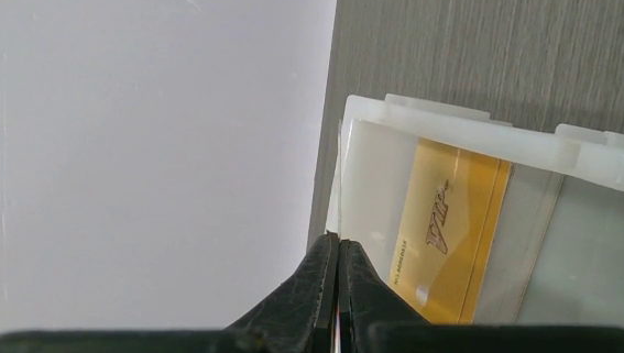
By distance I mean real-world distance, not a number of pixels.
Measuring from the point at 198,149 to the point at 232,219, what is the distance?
70mm

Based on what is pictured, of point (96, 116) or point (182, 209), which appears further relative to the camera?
point (182, 209)

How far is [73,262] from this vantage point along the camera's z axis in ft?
1.262

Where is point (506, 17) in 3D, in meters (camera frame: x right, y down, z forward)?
(0.102, -0.083, 0.245)

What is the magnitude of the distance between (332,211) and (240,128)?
204 mm

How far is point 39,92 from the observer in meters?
0.356

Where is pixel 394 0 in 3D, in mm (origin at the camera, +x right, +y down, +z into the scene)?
(59, -124, 337)

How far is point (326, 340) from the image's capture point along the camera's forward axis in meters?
0.081

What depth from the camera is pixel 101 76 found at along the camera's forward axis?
37.0cm

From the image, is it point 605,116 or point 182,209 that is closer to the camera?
point 605,116

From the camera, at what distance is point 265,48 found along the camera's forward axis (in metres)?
0.416

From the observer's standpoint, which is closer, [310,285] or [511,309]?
[310,285]

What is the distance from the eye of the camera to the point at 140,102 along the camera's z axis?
0.384m

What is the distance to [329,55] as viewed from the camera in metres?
0.418

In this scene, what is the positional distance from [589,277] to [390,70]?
0.196 meters

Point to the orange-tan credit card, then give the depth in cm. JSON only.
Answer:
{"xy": [449, 230], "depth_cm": 20.9}

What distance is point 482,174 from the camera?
19.5 cm

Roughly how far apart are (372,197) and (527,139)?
110 mm
